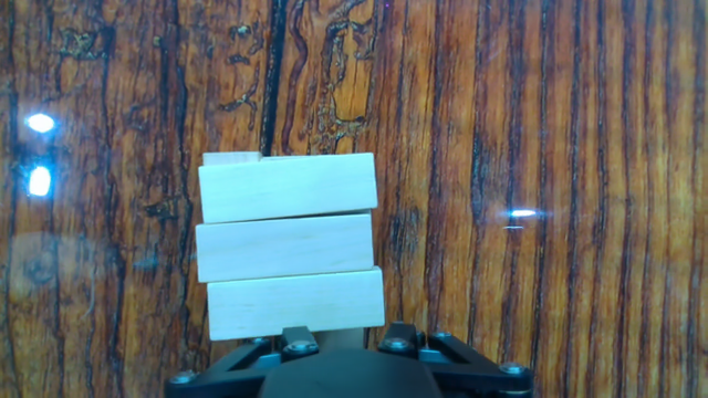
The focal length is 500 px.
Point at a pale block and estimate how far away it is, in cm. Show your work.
Location: (325, 302)
Edge pixels: (209, 311), (383, 296)
Span in pixels = √((383 − 209)² + (311 − 296)²) = 175 px
Real span ≈ 7.5 cm
Distance from the camera = focal length × real span ÷ span in pixels = 500 × 7.5 ÷ 175 = 21.4 cm
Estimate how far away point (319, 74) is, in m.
0.303
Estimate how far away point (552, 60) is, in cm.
31.4
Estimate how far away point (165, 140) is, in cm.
29.7
